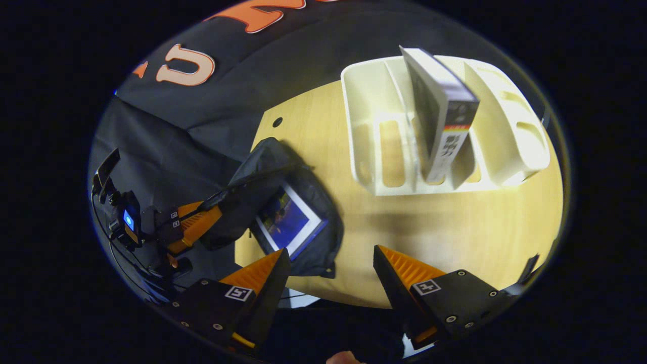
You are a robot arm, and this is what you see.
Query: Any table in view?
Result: yes
